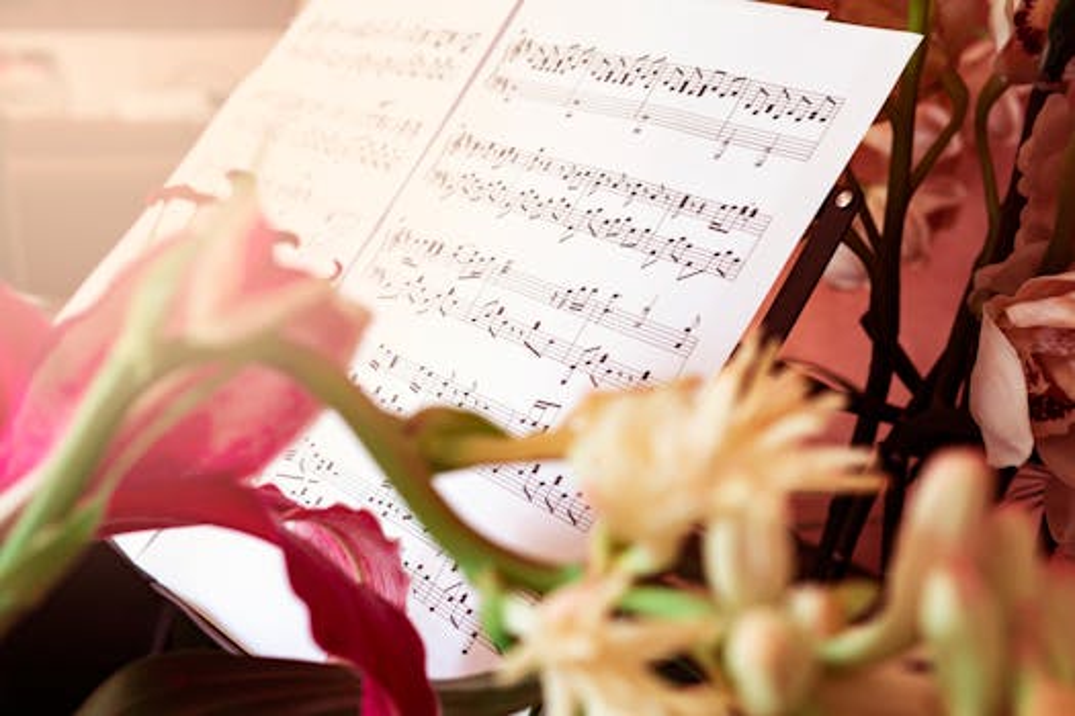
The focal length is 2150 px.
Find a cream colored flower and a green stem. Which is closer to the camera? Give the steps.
Cream colored flower: at (707, 449), depth ≈ 44.0 cm
Green stem: at (406, 467), depth ≈ 52.6 cm
Compare the depths: 44.0 < 52.6
Answer: cream colored flower
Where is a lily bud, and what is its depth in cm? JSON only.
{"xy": [920, 553], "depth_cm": 43.1}
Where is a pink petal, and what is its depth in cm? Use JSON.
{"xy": [1000, 397], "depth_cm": 86.5}
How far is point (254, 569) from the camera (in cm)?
97.6
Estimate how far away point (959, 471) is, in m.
0.423
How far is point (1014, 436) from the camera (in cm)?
86.3
